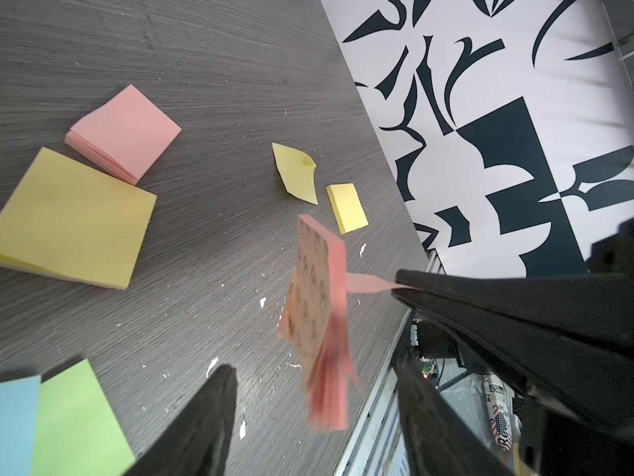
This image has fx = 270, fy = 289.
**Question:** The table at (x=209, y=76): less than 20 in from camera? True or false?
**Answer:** True

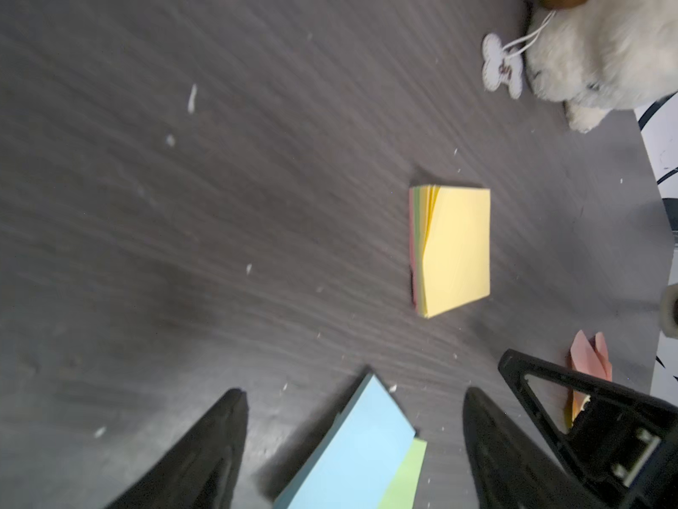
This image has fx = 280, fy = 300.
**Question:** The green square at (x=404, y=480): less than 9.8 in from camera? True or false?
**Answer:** True

